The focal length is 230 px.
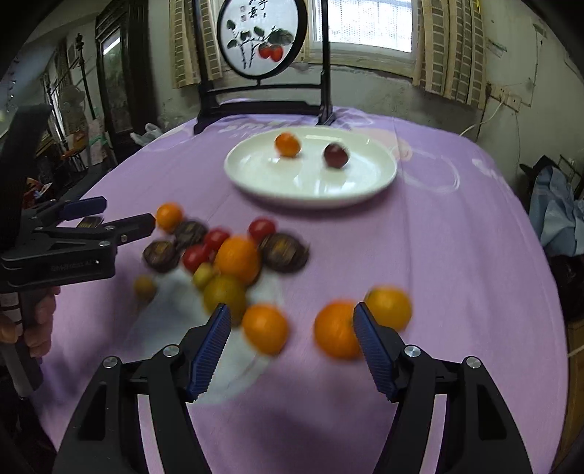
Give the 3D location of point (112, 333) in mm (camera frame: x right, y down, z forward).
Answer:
(-187, 97, 163)

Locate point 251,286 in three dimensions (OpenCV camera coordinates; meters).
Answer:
(-0.038, 0.046, 0.203)

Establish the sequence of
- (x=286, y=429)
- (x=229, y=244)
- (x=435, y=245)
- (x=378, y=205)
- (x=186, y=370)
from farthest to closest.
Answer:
(x=378, y=205) → (x=435, y=245) → (x=229, y=244) → (x=286, y=429) → (x=186, y=370)

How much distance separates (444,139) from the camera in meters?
0.43

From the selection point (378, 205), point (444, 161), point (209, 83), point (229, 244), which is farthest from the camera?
point (209, 83)

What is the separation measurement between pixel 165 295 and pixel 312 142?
353mm

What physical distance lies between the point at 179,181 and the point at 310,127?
0.27 metres

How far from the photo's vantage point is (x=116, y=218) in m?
0.29

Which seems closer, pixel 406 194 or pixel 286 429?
pixel 286 429

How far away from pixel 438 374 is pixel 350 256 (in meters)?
0.17

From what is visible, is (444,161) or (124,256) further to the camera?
(444,161)

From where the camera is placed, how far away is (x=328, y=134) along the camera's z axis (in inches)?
15.75

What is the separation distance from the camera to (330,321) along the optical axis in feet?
0.47

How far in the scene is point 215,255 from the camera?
0.21 meters

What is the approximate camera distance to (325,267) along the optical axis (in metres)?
0.21

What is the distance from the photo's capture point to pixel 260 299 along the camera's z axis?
0.19m

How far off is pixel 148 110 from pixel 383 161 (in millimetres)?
1679

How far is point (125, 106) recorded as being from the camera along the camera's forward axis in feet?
3.58

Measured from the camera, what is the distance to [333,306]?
6.00 inches

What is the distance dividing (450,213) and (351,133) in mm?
232

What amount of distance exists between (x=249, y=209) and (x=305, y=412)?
0.757 feet

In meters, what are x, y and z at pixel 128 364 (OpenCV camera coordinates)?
(-0.066, 0.050, 0.062)

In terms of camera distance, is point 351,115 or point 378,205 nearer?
point 378,205
